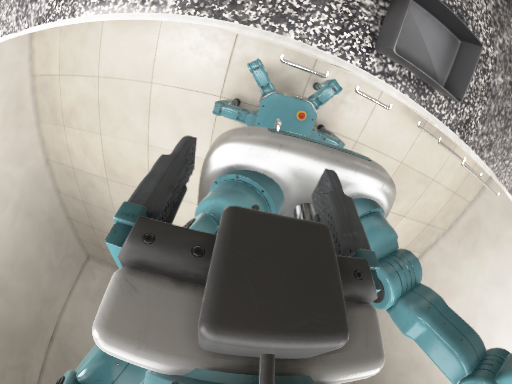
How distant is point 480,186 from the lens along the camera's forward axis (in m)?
1.38

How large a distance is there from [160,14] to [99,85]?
4.312ft

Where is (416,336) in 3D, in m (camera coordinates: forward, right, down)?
(0.252, 0.296, 0.267)

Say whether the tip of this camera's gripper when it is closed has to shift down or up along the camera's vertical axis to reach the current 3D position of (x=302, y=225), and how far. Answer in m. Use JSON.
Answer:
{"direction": "down", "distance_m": 0.027}

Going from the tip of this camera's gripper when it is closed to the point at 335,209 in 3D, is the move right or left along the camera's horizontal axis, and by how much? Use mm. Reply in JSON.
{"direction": "right", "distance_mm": 45}

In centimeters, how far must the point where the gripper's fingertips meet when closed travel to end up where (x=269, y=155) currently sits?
24.9

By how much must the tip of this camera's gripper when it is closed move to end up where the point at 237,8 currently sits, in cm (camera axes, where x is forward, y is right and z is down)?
(5.9, -2.7, -23.2)

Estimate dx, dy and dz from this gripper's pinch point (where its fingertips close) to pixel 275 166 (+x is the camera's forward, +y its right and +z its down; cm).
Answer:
(25.3, 3.6, -3.1)

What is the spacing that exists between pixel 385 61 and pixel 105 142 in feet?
5.82

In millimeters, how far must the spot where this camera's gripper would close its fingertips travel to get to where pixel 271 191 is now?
251

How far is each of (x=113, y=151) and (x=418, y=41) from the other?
5.983 feet

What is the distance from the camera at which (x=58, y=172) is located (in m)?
1.56

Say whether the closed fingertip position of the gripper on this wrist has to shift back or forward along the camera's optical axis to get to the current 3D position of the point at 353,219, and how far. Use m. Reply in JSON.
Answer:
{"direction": "back", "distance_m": 0.043}

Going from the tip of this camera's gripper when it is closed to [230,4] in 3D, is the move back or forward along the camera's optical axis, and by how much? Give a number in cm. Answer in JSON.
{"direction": "forward", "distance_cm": 5.6}

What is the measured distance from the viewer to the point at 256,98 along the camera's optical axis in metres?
1.15

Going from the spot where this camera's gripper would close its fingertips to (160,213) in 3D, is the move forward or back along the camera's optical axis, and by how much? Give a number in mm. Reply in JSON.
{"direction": "back", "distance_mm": 67}

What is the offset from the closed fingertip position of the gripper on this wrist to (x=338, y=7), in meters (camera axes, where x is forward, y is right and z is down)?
(0.046, 0.112, -0.237)

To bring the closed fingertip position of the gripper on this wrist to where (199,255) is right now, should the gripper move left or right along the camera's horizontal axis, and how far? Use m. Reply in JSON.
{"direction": "left", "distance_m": 0.020}

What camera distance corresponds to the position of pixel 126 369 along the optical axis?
158 mm

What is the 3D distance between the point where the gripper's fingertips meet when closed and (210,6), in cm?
25.4
